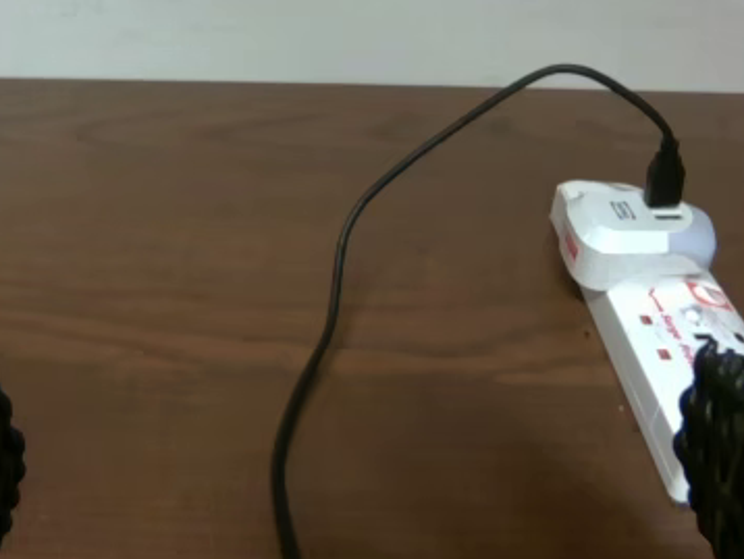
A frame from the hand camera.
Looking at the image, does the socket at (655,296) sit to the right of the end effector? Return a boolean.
True
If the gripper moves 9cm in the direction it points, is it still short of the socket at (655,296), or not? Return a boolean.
True
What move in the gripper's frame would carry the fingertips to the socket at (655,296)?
Right by 14.9cm; down by 10.6cm; forward by 19.6cm
